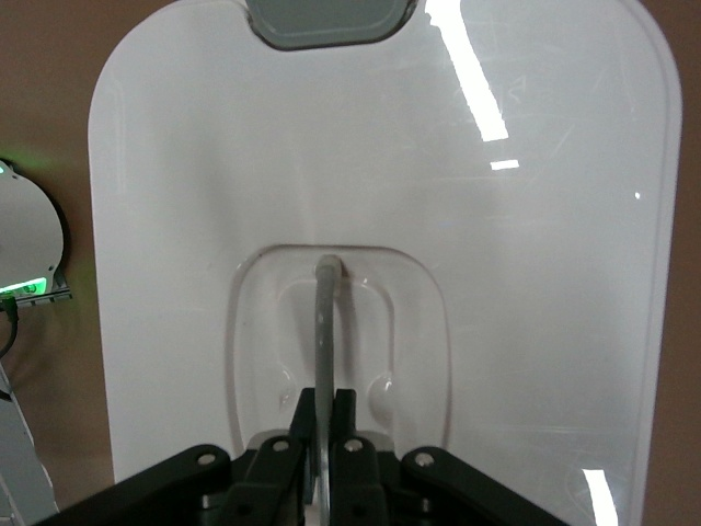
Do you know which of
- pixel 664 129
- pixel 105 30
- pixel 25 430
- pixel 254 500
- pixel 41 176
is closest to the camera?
pixel 254 500

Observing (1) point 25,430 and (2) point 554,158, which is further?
(1) point 25,430

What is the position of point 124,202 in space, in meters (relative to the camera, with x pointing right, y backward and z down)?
(-0.096, -0.176, -0.027)

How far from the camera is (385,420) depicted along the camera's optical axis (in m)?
0.174

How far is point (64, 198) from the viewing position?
0.552 m

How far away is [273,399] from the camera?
183 mm

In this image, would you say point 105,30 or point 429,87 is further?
point 105,30

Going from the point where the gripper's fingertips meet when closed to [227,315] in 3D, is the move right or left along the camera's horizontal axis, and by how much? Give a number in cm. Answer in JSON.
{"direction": "left", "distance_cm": 4.4}

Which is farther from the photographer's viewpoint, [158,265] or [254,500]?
[158,265]

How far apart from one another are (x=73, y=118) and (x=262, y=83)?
484mm

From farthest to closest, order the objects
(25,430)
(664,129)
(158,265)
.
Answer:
(25,430), (158,265), (664,129)

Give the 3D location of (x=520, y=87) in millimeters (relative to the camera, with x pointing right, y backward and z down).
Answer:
(58, -147, -63)

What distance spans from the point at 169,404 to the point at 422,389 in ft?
0.363

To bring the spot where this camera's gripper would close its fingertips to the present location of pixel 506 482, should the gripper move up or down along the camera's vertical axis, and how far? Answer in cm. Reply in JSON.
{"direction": "down", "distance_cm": 2.6}

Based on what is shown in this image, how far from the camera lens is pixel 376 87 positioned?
15.7 cm

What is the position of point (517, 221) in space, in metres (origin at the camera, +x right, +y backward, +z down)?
(0.060, -0.154, -0.017)

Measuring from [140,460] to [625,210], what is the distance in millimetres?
224

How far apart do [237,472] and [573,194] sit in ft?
0.460

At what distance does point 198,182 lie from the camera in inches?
6.75

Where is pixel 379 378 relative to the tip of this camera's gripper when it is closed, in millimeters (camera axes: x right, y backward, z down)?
(21, -9, -17)

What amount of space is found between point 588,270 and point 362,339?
8.9cm

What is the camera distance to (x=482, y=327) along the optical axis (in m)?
0.164

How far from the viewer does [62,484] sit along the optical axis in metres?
0.712

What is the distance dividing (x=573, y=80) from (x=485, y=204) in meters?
0.050

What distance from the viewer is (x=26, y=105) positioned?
529mm

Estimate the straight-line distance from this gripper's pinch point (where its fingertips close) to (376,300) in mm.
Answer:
53

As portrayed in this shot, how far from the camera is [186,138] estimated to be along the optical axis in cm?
16.8
